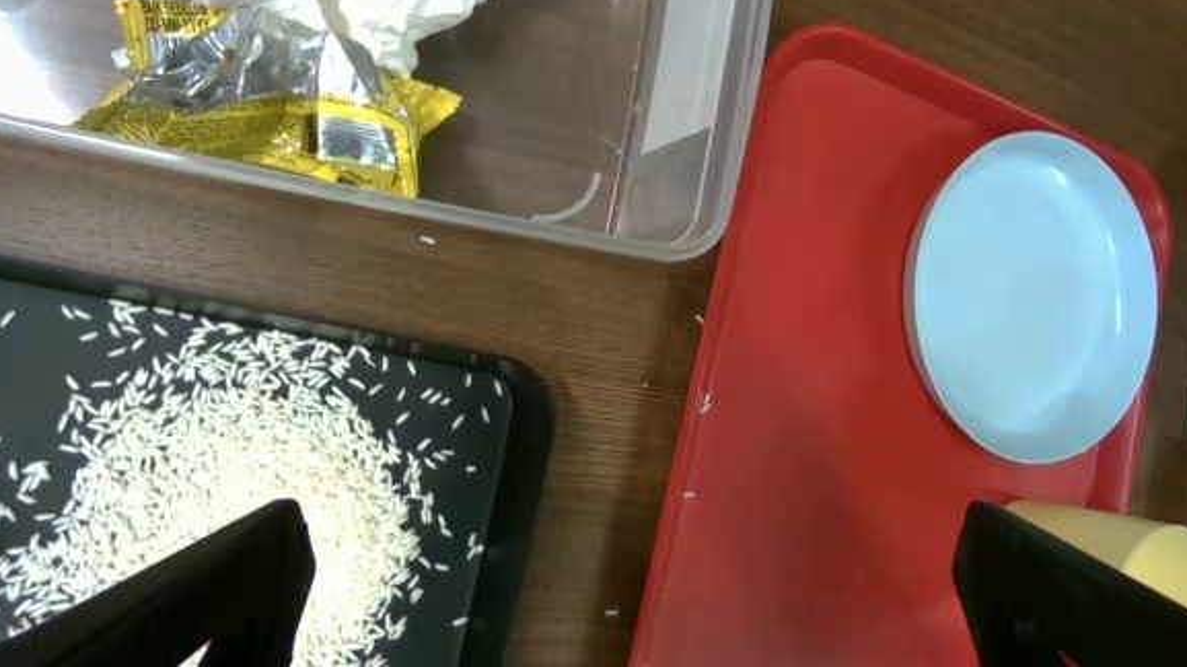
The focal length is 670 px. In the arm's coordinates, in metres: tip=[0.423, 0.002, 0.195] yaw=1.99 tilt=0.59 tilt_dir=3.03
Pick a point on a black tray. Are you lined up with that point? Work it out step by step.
Black tray: at (23, 369)
Where the gripper would land: (484, 394)
Gap right in the image ~ -0.161 m
Gap up in the image ~ 0.012 m
Image right, in the arm's axes = (cos(yaw), sin(yaw)) = (cos(1.99), sin(1.99)) = (-0.407, 0.913)
Image up, in the arm's axes = (-sin(yaw), cos(yaw)) = (-0.913, -0.407)
Move = gap right * image right + gap up * image up = -0.161 * (-0.407, 0.913) + 0.012 * (-0.913, -0.407) = (0.055, -0.152) m
New position = tip + move = (0.423, 0.002) + (0.055, -0.152) = (0.478, -0.150) m
Distance to move = sqrt(0.055**2 + (-0.152)**2) = 0.162 m
Lined up (within 0.02 m)? 0.162 >= 0.02, so no
